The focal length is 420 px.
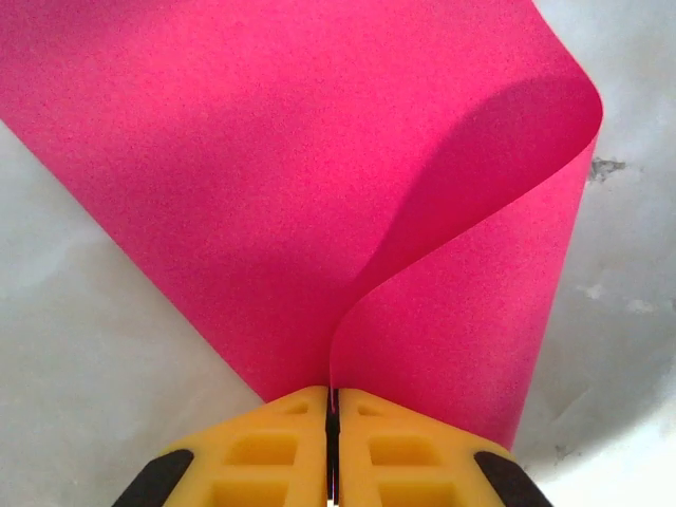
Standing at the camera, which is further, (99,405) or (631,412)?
(631,412)

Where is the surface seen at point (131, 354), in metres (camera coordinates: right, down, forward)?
(-0.039, 0.019, 0.080)

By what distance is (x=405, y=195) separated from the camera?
8.8cm

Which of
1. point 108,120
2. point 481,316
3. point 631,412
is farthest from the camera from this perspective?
point 631,412

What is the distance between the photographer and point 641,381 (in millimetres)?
124

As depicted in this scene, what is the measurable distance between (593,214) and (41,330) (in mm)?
126

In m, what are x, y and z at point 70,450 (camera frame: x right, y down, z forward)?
(-0.051, 0.038, 0.080)

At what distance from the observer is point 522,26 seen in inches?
3.47

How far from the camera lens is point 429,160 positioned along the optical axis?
8.8 cm

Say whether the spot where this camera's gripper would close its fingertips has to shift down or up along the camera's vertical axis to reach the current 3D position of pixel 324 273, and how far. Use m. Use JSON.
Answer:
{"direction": "up", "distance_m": 0.031}

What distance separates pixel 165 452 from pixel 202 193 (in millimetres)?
44

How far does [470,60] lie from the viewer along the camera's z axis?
0.282 feet

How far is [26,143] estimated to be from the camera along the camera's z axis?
68 millimetres

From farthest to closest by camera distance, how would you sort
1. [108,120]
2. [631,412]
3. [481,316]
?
[631,412], [481,316], [108,120]

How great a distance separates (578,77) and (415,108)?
0.138 ft

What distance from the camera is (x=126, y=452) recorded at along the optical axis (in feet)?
0.274

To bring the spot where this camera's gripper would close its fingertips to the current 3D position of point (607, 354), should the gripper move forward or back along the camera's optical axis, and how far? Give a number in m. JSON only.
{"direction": "forward", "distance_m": 0.024}

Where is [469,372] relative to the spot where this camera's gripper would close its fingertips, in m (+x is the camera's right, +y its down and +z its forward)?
(0.033, -0.006, 0.007)

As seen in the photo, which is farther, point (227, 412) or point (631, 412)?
point (631, 412)

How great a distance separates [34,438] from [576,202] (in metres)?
0.129

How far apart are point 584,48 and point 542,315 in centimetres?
6.4

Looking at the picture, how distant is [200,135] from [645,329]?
0.431 feet

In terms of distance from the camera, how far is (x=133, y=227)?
0.074 m

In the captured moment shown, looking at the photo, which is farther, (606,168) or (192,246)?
(606,168)

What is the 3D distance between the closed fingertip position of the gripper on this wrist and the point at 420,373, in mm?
22

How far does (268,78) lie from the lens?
0.075m

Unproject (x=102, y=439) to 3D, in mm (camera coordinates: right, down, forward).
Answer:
(-45, 36, 82)
